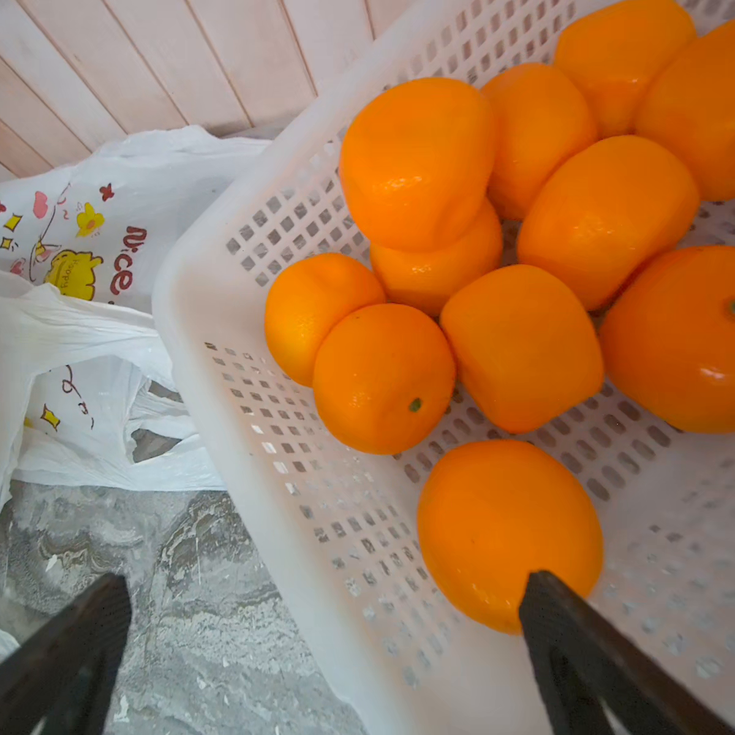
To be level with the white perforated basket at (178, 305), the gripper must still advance 13.8 cm.
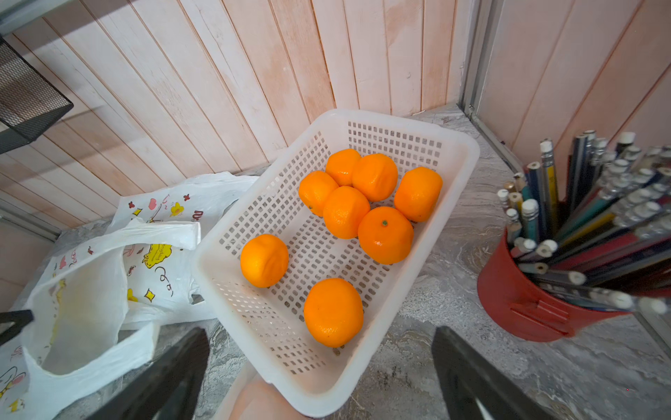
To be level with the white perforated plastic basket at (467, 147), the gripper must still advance 23.5 cm.
